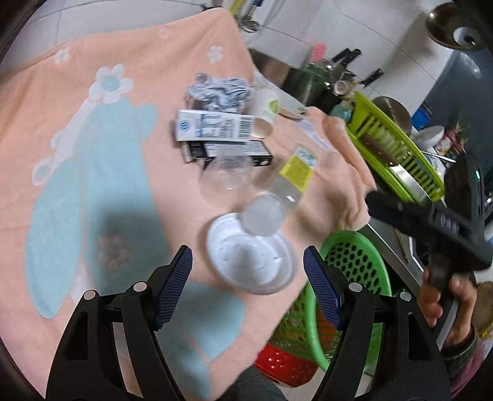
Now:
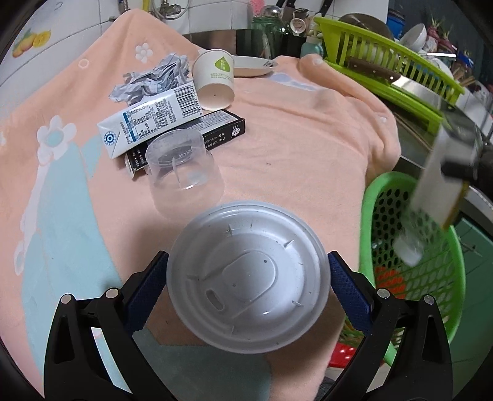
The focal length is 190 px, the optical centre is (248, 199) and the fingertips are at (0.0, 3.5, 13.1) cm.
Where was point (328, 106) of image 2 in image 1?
[330, 167]
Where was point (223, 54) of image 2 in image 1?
[277, 96]
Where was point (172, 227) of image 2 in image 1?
[207, 208]
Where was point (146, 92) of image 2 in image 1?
[215, 101]
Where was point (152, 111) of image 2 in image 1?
[221, 123]
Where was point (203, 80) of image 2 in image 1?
[256, 112]
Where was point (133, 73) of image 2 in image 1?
[209, 77]
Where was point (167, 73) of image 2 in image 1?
[236, 93]
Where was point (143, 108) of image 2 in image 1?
[216, 118]
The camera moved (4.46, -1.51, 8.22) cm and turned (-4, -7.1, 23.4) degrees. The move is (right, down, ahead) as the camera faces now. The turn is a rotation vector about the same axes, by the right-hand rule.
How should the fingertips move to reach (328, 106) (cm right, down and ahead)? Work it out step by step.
Match in image 1: (330, 167)
Lens distortion: too large to triangulate
Depth ≈ 23.1 cm
Right of the camera ≈ 11.6 cm
Down from the camera ≈ -13.2 cm
From the fingertips = (right, down, depth) - fingertips = (11.6, -13.2, 23.1) - (0.0, 3.5, 13.1) = (11.6, -16.7, 10.0) cm
Between the fingers? no
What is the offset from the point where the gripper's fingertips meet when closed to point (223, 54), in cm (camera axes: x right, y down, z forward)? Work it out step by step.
Match in image 1: (277, 96)
Lens distortion: too large to triangulate
Depth ≈ 22.1 cm
Right of the camera ≈ -3.7 cm
Down from the camera ≈ -21.5 cm
From the fingertips = (right, down, depth) - fingertips = (-3.7, -21.5, 22.1) - (0.0, 3.5, 13.1) = (-3.7, -25.0, 9.0) cm
Between the fingers? no
